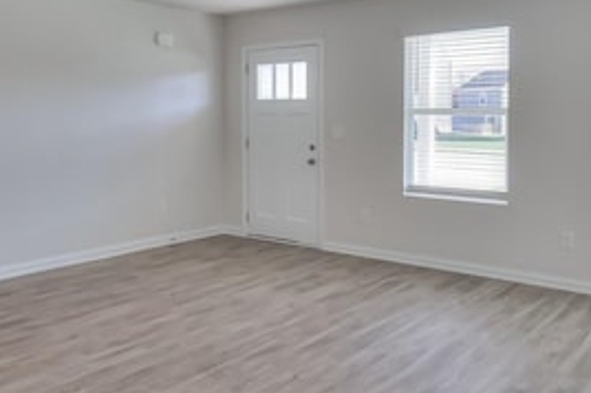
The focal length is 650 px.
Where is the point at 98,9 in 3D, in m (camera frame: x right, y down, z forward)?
(-1.81, -1.70, 5.65)

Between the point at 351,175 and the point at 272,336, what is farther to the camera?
the point at 351,175

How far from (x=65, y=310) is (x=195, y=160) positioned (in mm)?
2779

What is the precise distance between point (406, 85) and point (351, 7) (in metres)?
0.93

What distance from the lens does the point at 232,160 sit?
7.23 meters

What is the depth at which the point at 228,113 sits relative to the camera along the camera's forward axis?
23.7 ft

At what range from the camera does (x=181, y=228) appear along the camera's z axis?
6.81 metres

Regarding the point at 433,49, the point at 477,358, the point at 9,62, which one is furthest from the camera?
the point at 433,49

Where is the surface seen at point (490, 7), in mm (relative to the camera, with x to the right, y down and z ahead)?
(1563, -1558, 5475)

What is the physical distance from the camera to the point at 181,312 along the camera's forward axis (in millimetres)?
4470

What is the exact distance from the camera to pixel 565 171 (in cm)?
532

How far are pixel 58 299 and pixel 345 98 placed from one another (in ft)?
10.6

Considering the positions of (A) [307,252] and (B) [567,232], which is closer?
(B) [567,232]

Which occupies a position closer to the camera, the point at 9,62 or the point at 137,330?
the point at 137,330

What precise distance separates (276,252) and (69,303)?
7.75 feet

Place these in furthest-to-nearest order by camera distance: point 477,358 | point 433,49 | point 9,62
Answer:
point 433,49, point 9,62, point 477,358

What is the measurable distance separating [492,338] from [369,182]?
232 cm

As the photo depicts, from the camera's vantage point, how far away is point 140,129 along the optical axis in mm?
6175

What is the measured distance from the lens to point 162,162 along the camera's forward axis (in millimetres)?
6455

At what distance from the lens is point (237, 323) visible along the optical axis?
4.29m

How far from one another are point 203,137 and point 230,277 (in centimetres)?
204

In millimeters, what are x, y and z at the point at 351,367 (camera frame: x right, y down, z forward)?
(272, 893, 3671)

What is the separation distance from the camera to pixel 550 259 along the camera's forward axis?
5468mm
